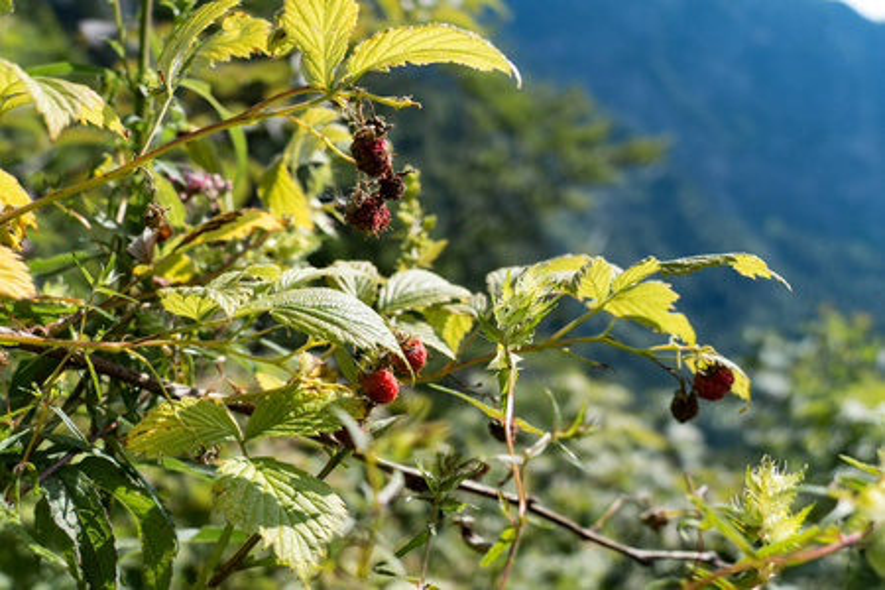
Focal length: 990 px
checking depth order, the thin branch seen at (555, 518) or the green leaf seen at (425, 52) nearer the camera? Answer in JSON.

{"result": "green leaf"}

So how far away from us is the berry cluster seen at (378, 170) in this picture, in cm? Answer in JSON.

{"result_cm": 30.2}

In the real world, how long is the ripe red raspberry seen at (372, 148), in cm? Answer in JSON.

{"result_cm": 1.7}

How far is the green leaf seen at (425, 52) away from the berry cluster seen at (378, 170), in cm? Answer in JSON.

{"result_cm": 3.9}

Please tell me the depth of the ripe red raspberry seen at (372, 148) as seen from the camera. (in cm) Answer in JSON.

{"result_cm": 29.9}

